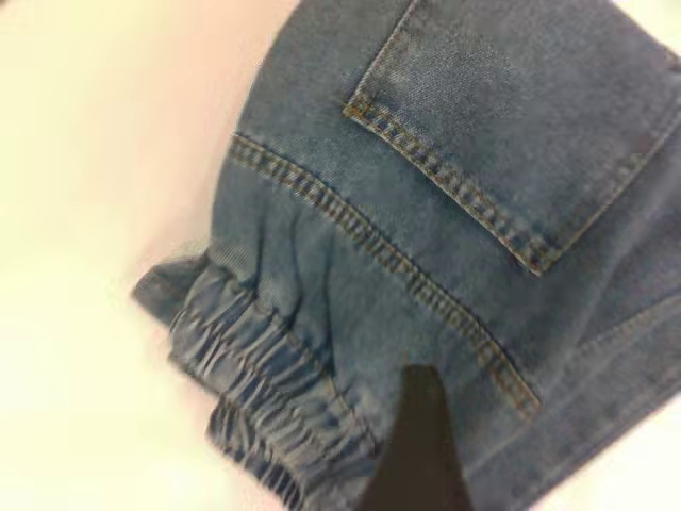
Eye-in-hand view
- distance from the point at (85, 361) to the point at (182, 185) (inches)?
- 3.7 inches.
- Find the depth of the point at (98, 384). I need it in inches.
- 11.9 inches.
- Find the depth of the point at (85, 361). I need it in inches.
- 11.9 inches.
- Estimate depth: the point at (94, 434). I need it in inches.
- 11.9 inches.
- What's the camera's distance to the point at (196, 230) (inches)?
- 11.6 inches.
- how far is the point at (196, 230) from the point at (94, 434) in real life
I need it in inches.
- 4.2 inches.
